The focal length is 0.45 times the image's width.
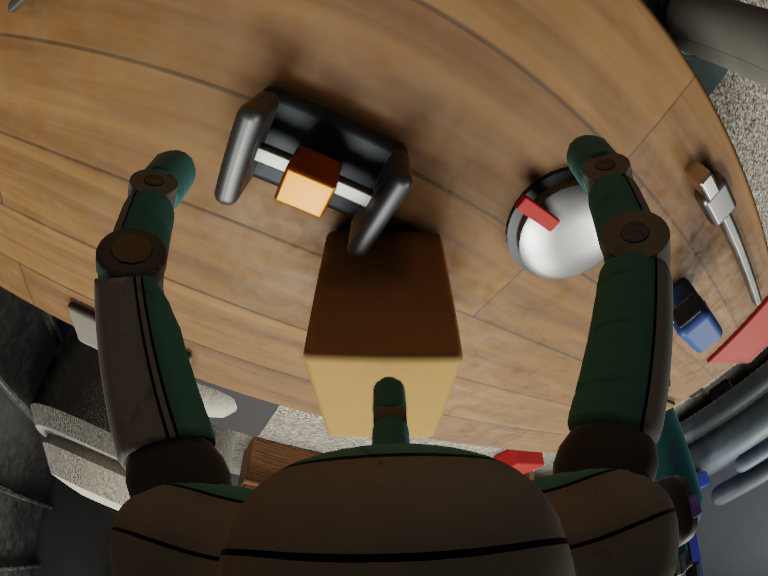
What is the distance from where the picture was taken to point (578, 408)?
6.2cm

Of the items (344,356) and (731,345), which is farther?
(731,345)

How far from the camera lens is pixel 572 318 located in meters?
0.47

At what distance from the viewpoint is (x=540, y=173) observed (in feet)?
1.03

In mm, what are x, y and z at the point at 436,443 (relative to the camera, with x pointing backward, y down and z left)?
(-2942, 1420, -479)

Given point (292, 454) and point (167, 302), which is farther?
point (292, 454)

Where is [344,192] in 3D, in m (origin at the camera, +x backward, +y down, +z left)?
(-0.275, -0.078, 0.032)

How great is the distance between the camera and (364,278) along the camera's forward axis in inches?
12.25

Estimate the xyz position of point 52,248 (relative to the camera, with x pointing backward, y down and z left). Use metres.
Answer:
(-0.371, -0.062, 0.524)

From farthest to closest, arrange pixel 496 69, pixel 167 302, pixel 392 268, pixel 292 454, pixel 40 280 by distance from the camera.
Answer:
pixel 292 454 → pixel 40 280 → pixel 392 268 → pixel 496 69 → pixel 167 302

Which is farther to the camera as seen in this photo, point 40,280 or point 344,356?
point 40,280

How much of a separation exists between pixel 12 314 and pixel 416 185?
1.74 meters

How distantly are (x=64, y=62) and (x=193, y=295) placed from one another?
354mm

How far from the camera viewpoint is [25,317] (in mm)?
991

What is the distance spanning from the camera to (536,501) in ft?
0.09

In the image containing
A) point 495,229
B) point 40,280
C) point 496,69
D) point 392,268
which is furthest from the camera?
point 40,280

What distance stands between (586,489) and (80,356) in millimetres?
1853

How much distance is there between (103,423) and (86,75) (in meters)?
1.41

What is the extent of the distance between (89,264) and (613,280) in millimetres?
601

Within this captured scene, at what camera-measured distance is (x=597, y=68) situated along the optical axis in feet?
0.75

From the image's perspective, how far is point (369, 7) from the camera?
0.691 ft

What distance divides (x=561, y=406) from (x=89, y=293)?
3.207 ft

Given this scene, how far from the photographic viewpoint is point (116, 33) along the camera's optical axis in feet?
0.64
